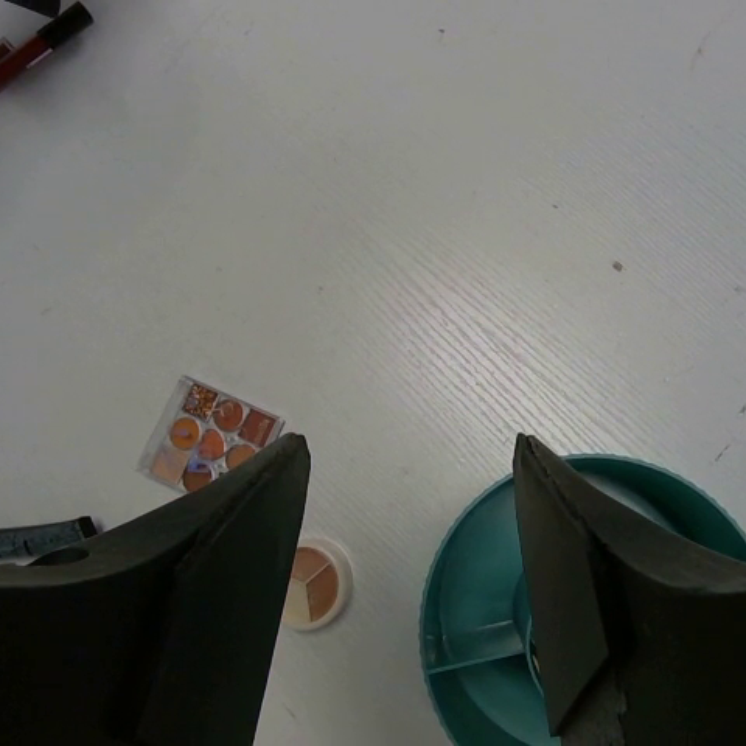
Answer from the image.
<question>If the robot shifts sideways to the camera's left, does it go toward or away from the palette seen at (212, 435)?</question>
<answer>Toward</answer>
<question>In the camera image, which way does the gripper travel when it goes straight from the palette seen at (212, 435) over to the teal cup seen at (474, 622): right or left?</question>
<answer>Right</answer>
